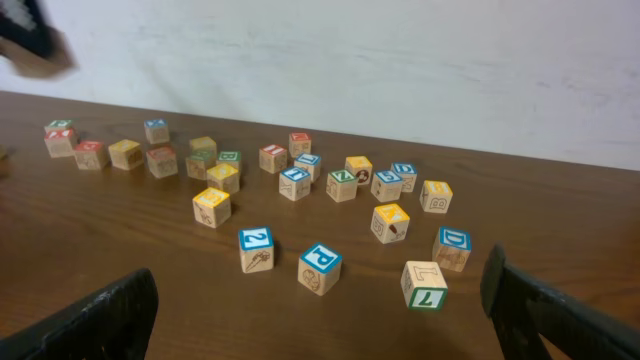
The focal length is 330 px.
Q1. Edge to edge, how wide is the block @ (x=321, y=260)? Give it in centimeters.
A1. About 4.0 cm.

